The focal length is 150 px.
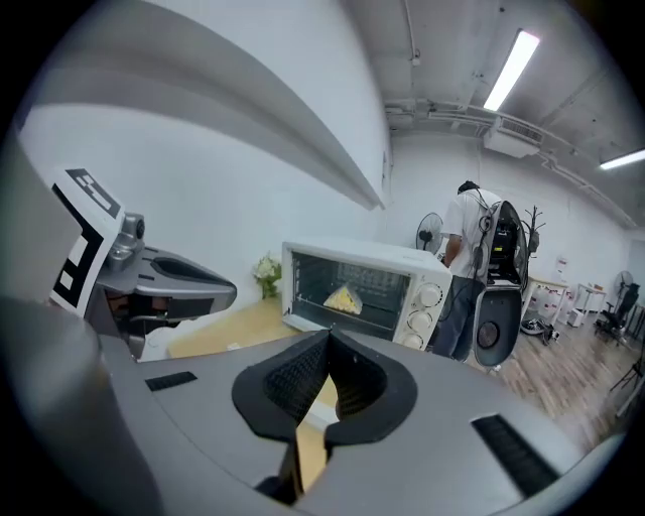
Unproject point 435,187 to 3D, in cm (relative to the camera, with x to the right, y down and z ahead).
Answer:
(202.1, -127.3, 234.4)

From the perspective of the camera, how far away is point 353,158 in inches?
32.92

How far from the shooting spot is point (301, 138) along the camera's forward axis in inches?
24.65

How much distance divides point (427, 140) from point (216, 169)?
3560 millimetres

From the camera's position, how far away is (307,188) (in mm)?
775

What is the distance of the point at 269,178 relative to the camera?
0.539m

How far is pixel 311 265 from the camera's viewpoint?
53.7 cm

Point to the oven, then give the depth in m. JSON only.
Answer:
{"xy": [363, 288], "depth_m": 0.611}

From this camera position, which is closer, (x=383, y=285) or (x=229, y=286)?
(x=229, y=286)

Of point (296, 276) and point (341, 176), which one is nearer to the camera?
point (296, 276)

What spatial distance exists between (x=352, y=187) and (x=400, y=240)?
1892mm

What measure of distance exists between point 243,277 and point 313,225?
516 mm

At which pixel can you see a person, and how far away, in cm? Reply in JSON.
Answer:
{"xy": [462, 224], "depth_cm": 75.0}

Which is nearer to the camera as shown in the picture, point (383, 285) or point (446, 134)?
point (383, 285)

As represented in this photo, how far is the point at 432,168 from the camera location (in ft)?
7.549

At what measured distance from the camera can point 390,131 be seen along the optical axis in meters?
2.437

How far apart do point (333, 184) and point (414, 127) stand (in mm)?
2777

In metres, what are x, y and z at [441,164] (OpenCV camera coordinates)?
(2.152, -1.721, 2.203)

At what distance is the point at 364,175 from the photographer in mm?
1116
